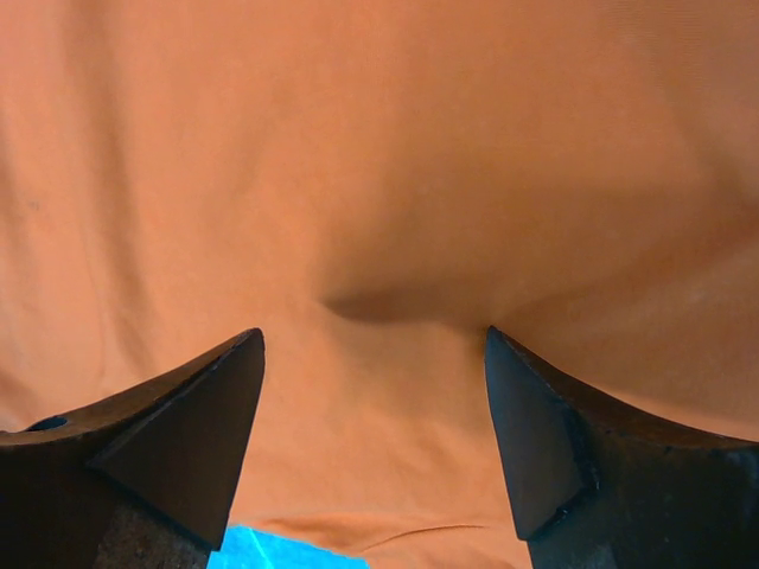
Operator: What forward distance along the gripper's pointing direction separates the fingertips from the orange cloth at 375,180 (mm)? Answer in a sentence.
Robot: Only counting the approach direction, the orange cloth at 375,180 is forward of the fingertip plane by 30mm.
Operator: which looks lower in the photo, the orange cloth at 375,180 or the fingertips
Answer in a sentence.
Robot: In the photo, the fingertips appear lower than the orange cloth at 375,180.
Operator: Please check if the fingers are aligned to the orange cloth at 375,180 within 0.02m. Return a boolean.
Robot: False
